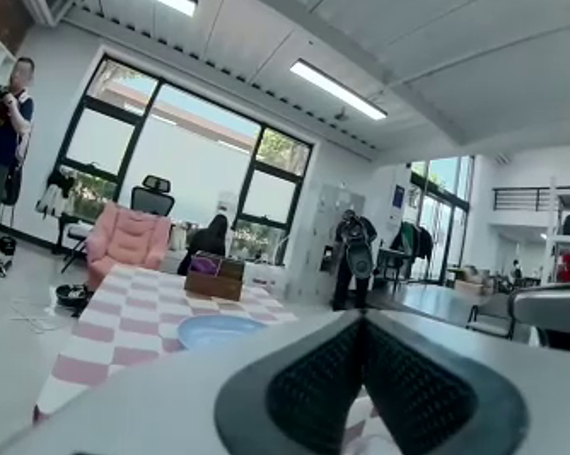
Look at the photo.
- Which is the more faraway one, the spot at pixel (195, 77) or the spot at pixel (280, 253)?
- the spot at pixel (280, 253)
- i need the depth for the spot at pixel (456, 77)
- 192 cm
- If you measured straight from the spot at pixel (395, 263) to the spot at pixel (456, 77) with a ruler, what would you get?
- 386 cm
- the depth at the spot at pixel (395, 263)?
- 497 cm
